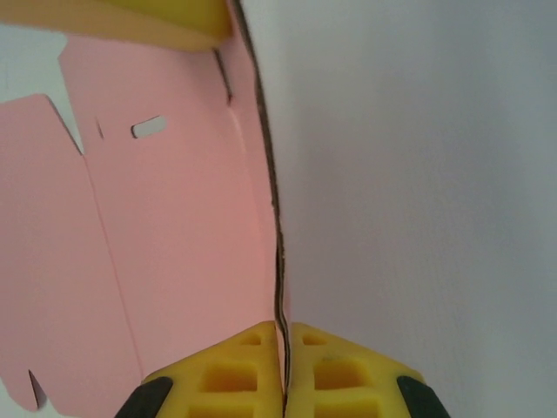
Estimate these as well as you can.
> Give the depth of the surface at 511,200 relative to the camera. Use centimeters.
23.9
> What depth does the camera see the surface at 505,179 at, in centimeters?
24.2
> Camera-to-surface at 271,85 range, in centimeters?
27.0
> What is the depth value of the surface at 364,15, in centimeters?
27.2
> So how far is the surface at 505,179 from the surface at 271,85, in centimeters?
18.8
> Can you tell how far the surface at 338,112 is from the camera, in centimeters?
26.1
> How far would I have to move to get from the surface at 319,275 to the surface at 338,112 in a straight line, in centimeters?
12.4
